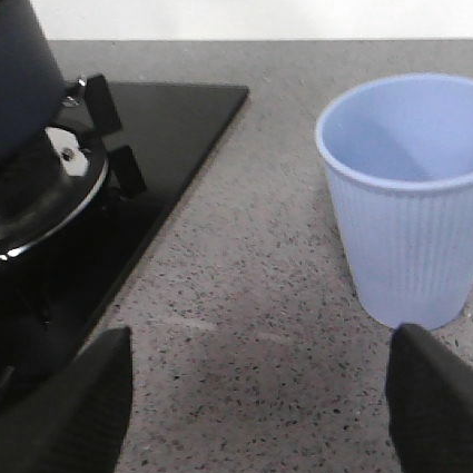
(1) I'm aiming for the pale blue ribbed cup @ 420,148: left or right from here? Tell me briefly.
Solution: Going by the photo, right.
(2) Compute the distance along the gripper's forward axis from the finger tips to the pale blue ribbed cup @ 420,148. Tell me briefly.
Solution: Around 6.4 inches forward.
